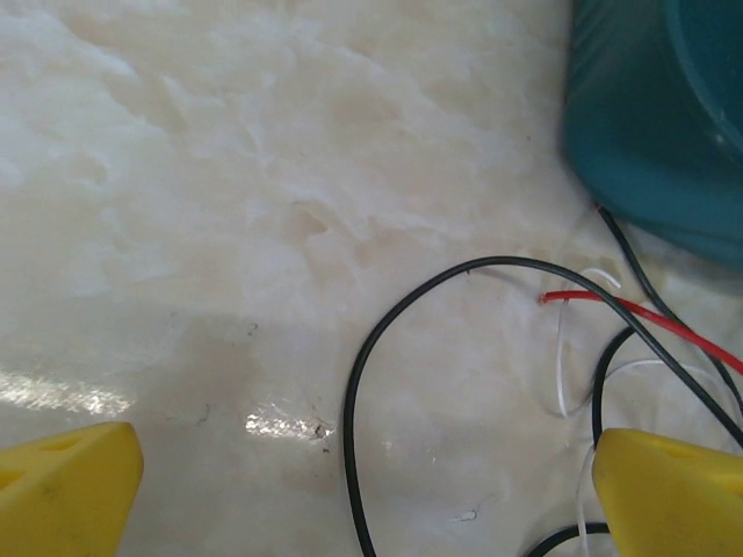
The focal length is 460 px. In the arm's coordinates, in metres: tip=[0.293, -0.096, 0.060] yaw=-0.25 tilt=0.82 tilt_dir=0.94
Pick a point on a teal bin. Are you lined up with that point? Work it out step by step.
Teal bin: pixel (654, 124)
Going straight down, the gripper lands at: (306, 439)
Offset right in the picture ≈ 0.101 m
Offset up in the picture ≈ 0.101 m
Picture right, in the arm's axes = (cos(yaw), sin(yaw)) = (cos(-0.25), sin(-0.25)) = (0.969, -0.247)
Picture up, in the arm's axes = (-sin(yaw), cos(yaw)) = (0.247, 0.969)
Move = offset right × picture right + offset up × picture up = 0.101 × (0.969, -0.247) + 0.101 × (0.247, 0.969) = (0.123, 0.073) m
New position = tip + move = (0.293, -0.096) + (0.123, 0.073) = (0.416, -0.023) m
Length of the move = √(0.123² + 0.073²) = 0.143 m
Lined up (within 0.02 m)? 0.143 ≥ 0.02, so no
